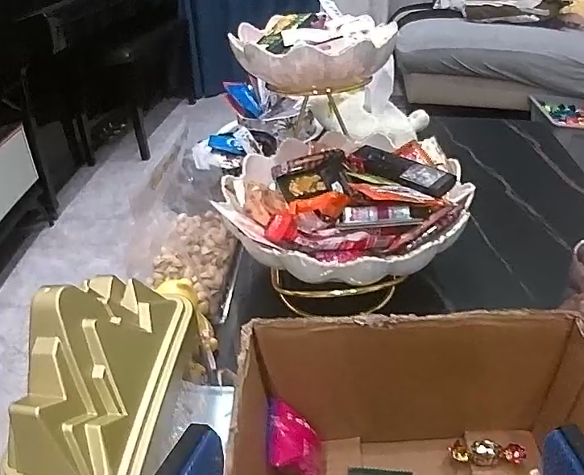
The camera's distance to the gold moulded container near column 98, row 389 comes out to 0.312 m.
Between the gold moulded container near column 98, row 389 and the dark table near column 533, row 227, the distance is 0.598 m.
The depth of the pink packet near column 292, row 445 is 0.329 m.
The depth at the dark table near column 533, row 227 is 0.649 m.
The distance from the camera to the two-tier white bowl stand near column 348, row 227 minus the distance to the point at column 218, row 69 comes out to -2.044 m.
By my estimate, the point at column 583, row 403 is 0.286 m from the camera.
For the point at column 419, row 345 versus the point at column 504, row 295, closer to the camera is the point at column 419, row 345.
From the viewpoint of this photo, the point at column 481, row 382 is 0.337 m away.
